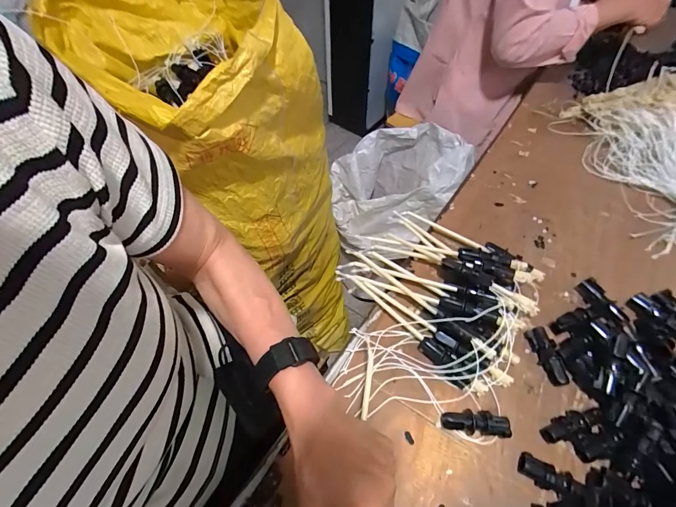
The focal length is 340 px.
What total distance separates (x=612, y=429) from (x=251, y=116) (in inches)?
20.52

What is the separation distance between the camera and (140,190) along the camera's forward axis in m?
0.235

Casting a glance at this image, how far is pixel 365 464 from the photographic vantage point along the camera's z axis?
0.263 meters

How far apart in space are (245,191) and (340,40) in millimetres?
1049

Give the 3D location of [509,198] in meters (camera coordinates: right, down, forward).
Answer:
(0.277, -0.089, 0.555)

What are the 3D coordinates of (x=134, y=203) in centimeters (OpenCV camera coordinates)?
(-13.7, -3.4, 23.1)

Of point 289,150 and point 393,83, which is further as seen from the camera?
point 393,83

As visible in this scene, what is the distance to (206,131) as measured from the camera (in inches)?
14.74

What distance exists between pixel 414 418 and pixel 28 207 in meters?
0.372

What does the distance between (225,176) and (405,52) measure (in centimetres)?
109.5

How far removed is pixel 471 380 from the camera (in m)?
0.382

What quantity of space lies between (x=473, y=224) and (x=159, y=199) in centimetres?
44.2

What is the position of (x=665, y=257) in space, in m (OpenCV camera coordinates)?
(0.464, 0.005, 0.488)

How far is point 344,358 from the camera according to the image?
40.2cm

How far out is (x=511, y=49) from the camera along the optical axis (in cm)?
65.2

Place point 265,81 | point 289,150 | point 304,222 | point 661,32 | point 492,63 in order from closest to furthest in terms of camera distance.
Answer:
1. point 265,81
2. point 289,150
3. point 304,222
4. point 492,63
5. point 661,32

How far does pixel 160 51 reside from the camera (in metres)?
0.584

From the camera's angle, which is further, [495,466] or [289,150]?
[289,150]

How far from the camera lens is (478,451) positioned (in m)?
0.358

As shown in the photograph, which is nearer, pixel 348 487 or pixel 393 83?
pixel 348 487

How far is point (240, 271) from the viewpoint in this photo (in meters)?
0.321

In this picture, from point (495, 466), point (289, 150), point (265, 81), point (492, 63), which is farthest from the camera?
point (492, 63)

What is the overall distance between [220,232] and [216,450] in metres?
0.213
